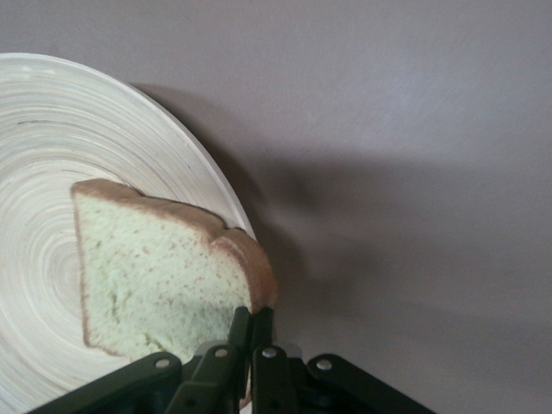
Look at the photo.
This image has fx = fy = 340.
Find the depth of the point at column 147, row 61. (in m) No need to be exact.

0.21 metres

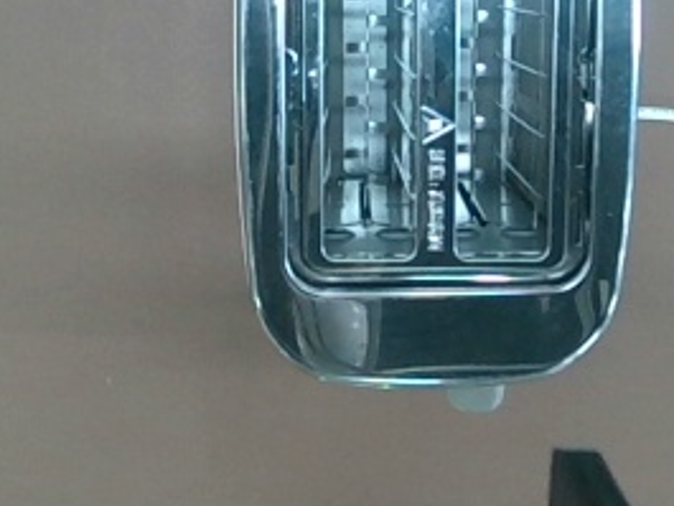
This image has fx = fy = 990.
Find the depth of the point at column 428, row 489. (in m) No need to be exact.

0.62 metres

